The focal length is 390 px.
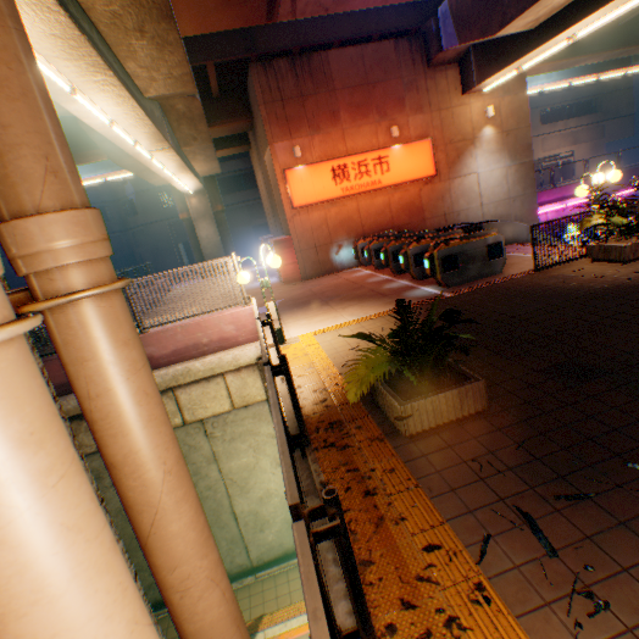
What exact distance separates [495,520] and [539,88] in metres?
33.7

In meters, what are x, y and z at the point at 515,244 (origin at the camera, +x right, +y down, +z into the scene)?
(7.18, -2.75, 14.09)

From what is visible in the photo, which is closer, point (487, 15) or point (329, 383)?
point (329, 383)

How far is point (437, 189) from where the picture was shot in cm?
1785

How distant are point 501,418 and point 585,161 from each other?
27.0m

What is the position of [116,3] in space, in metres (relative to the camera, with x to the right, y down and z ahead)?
(-3.46, -5.41, 6.72)

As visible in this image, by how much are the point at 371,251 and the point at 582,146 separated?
151ft

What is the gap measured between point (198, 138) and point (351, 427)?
16.4m

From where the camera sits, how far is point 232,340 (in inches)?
372

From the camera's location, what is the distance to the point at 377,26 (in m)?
16.0

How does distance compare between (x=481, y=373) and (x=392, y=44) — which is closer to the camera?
(x=481, y=373)

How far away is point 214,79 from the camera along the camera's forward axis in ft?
54.6

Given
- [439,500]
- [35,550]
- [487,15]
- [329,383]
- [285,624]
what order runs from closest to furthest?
[35,550] < [439,500] < [329,383] < [285,624] < [487,15]

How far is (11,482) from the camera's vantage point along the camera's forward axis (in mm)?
562

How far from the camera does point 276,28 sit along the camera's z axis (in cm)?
1532

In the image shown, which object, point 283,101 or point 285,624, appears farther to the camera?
point 283,101

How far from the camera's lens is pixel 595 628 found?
7.36ft

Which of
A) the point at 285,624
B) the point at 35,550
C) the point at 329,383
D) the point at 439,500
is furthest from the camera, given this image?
the point at 285,624

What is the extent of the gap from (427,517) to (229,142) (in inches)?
984

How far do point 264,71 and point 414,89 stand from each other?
21.0 ft

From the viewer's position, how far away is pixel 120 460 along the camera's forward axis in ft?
3.64

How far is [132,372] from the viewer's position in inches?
43.1

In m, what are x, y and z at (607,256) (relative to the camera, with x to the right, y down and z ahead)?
(6.82, -1.49, 9.05)
